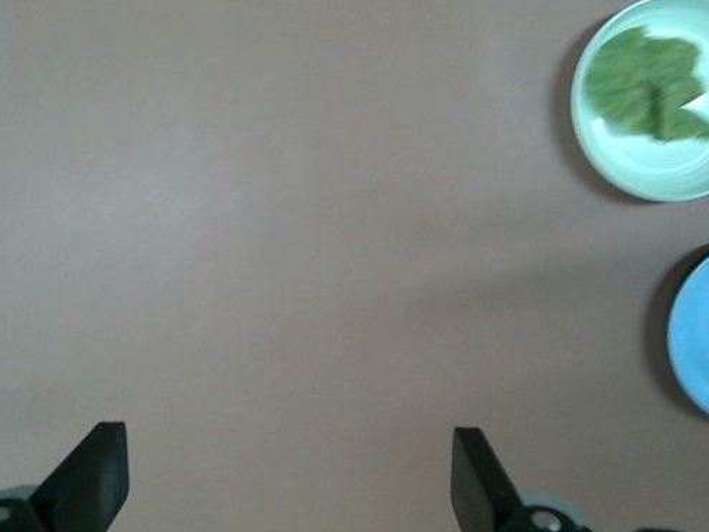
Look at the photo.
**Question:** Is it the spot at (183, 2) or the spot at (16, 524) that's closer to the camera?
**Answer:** spot at (16, 524)

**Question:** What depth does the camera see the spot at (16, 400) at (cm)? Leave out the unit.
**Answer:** 57.9

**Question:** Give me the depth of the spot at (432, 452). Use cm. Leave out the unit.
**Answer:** 59.9

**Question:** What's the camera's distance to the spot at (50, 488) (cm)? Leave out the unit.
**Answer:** 11.7

